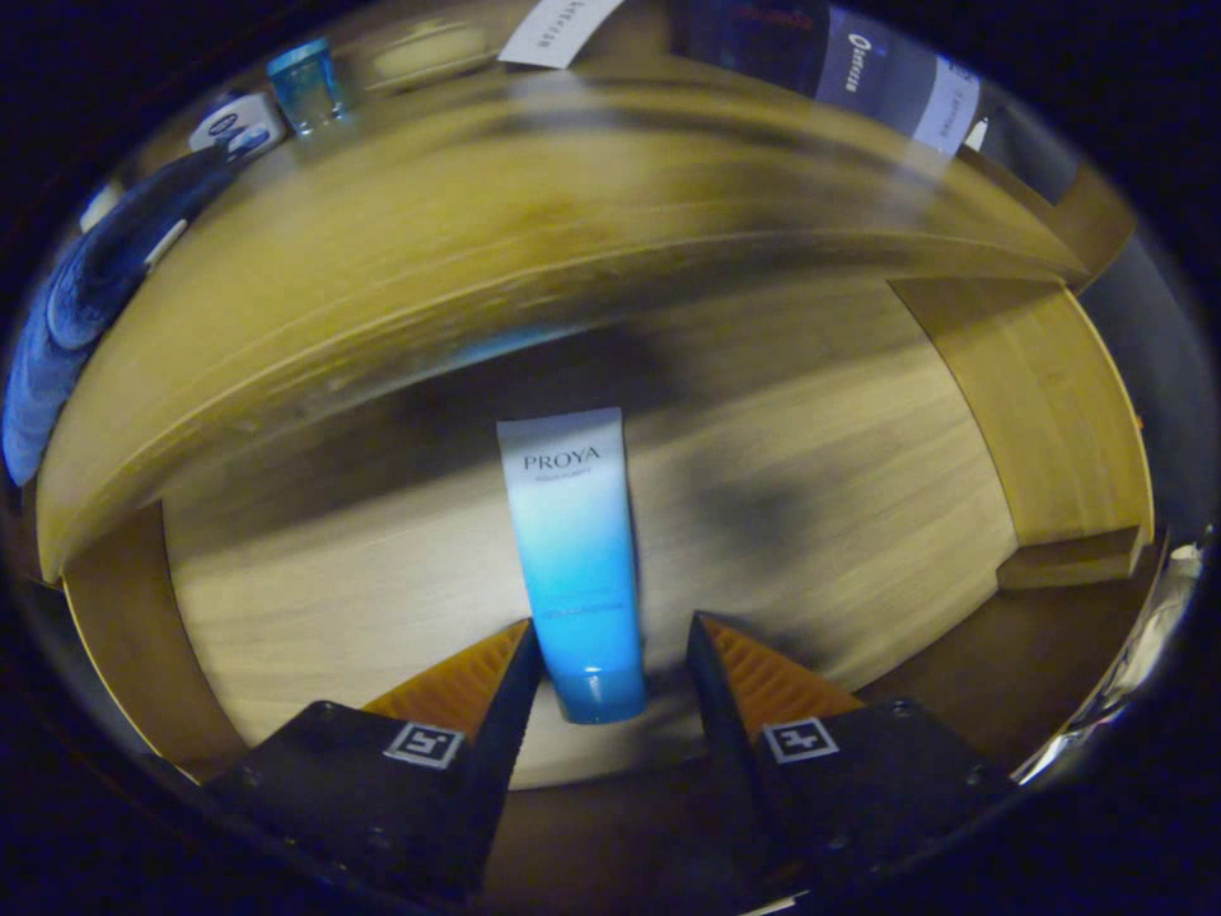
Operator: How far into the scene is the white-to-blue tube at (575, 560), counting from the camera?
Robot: I'd say 5.5 inches.
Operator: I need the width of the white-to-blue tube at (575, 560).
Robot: Roughly 1.6 inches.
